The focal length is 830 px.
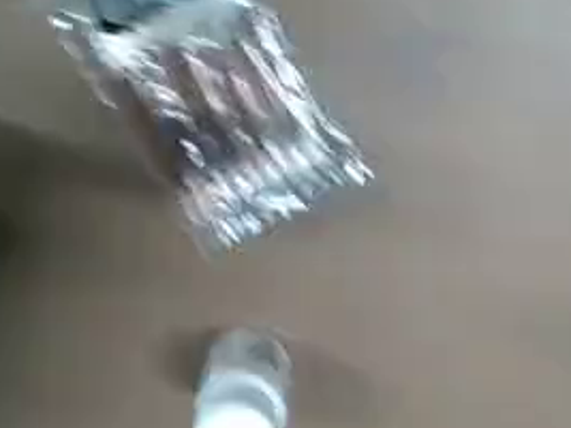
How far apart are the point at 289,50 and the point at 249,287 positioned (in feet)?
0.327

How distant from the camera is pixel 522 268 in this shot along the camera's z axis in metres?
0.337

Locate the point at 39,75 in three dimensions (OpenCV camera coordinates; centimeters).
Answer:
(-9.5, -5.3, 32.0)

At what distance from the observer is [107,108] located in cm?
32.3

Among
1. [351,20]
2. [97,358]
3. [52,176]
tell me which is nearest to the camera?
[351,20]

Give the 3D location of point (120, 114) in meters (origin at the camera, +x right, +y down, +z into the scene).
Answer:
(-0.064, -0.039, 0.323)

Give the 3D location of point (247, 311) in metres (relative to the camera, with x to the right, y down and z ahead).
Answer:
(-0.016, 0.041, 0.349)

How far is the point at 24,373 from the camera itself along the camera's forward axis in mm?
364

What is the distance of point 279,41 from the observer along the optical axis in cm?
31.1

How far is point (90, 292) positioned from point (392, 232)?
12.8 centimetres

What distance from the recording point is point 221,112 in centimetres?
32.1

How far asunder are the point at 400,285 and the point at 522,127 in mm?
81

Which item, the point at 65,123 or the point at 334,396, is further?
the point at 334,396

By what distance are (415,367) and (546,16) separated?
0.153 m

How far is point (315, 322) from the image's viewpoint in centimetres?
34.9

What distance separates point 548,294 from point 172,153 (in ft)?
0.539

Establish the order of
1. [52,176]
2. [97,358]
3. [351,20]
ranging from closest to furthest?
[351,20]
[52,176]
[97,358]

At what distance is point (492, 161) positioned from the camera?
0.322m

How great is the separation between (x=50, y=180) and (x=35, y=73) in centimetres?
4.3

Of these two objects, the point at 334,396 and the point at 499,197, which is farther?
the point at 334,396

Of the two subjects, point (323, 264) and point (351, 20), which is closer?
point (351, 20)

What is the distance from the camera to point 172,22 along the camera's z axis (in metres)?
0.311

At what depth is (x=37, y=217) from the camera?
339 mm
